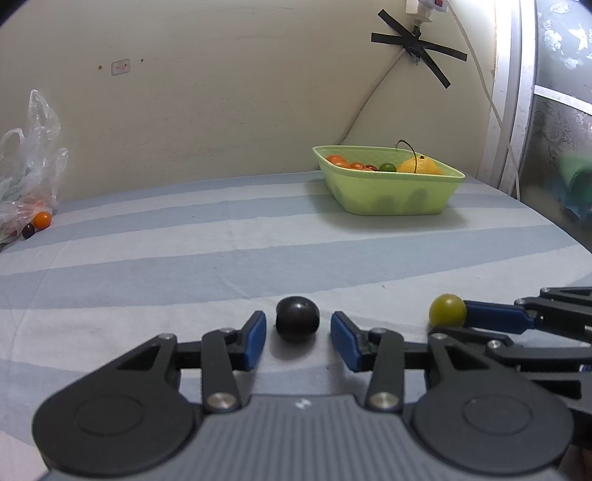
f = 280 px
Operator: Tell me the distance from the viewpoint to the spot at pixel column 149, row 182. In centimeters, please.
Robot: 39.8
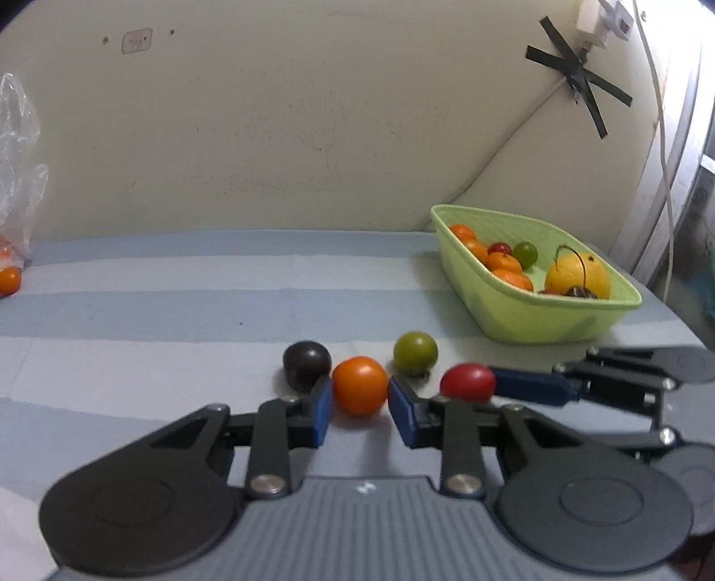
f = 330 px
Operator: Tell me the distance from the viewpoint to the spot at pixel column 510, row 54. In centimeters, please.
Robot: 26.2
